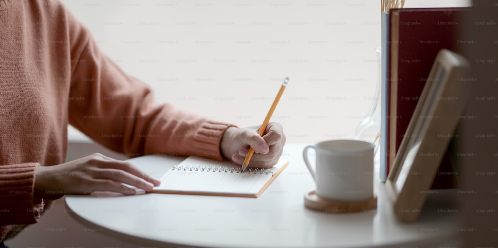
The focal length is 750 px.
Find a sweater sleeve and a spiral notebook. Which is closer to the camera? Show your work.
Sweater sleeve: at (130, 109), depth ≈ 142.9 cm
Spiral notebook: at (217, 178), depth ≈ 115.4 cm
Depths: 115.4 < 142.9
Closer: spiral notebook
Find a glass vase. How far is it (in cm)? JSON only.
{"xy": [372, 116], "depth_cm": 123.6}
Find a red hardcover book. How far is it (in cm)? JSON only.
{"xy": [414, 62], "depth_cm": 106.9}
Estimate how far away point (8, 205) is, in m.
1.08
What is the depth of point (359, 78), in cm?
153.9
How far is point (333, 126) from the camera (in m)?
1.61
